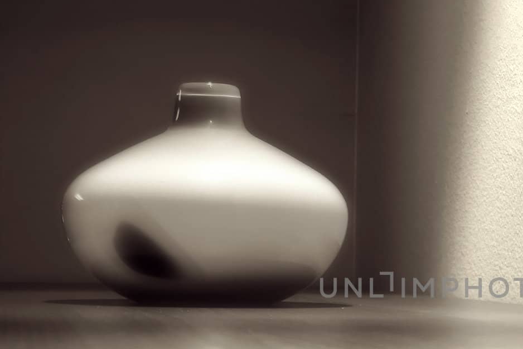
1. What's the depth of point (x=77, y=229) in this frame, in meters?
1.36 m
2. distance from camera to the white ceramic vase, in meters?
1.32 m
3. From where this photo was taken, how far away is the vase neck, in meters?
1.44 m
